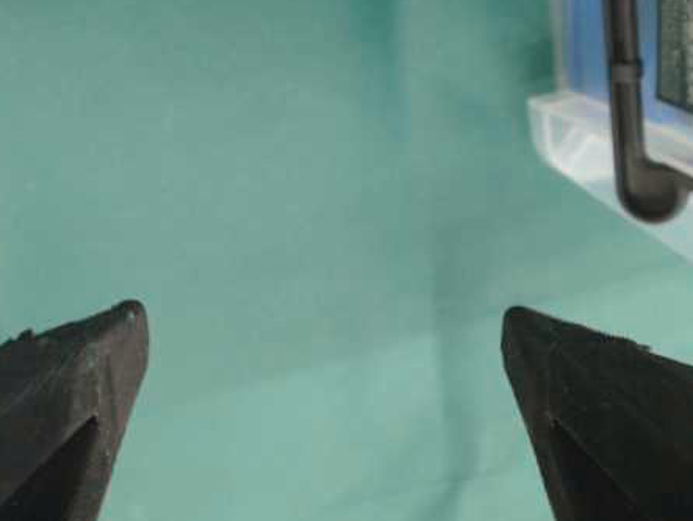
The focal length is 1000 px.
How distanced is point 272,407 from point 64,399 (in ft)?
0.981

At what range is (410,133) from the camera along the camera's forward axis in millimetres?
396

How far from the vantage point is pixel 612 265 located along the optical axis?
0.439 metres

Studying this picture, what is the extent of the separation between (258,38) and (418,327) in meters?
0.139

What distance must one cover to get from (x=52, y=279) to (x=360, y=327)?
0.127 metres

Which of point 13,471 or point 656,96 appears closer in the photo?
point 13,471

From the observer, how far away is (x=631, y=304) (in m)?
0.448

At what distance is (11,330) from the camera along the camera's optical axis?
0.382 meters

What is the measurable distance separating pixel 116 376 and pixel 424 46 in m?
0.267

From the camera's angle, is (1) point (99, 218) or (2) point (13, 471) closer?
(2) point (13, 471)

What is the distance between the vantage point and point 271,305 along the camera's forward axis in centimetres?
40.5

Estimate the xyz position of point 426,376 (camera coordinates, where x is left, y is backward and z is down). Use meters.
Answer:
(-0.035, -0.434, 0.050)

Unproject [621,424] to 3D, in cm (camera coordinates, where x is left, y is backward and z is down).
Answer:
(-3.2, -11.6, 1.9)

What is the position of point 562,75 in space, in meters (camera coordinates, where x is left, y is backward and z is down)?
(-0.086, -0.399, -0.073)

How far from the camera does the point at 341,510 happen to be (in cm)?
44.6

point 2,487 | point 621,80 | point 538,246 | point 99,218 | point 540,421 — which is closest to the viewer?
point 2,487

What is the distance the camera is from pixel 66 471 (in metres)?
0.137

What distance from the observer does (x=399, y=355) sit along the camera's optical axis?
1.402 feet

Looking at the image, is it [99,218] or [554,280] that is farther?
[554,280]

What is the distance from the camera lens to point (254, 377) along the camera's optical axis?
41.4cm

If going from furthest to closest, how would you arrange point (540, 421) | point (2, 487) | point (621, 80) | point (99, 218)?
point (99, 218) > point (621, 80) > point (540, 421) > point (2, 487)

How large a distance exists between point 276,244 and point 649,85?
15.7 centimetres

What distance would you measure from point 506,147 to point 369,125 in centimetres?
5.9
